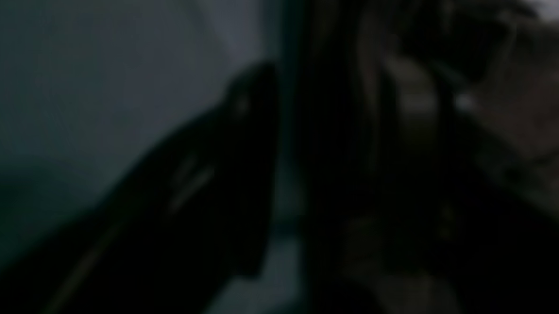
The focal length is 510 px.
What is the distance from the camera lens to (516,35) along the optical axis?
228 millimetres

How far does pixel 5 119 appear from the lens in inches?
4.21

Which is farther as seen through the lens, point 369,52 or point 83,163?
point 369,52

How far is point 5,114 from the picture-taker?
0.351 feet

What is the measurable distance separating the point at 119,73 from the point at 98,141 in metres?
0.02

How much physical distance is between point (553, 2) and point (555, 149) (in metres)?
0.10

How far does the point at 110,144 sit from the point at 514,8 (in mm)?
198

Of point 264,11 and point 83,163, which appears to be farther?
point 264,11

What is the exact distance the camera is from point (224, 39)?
0.14 metres

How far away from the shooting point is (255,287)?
0.15 metres

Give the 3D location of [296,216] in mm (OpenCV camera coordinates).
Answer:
(5, 18, 156)

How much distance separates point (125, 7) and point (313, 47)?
0.06m

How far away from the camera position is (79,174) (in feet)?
0.38

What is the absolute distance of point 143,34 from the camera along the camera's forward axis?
12.5 cm

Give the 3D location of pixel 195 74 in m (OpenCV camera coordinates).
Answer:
(-0.021, -0.021, 0.134)

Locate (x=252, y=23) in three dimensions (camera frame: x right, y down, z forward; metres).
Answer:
(-0.007, -0.038, 0.146)

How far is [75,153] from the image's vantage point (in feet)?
0.38

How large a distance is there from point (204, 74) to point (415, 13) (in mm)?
82

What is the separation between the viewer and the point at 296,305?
156mm

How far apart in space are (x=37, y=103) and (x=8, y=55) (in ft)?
0.03
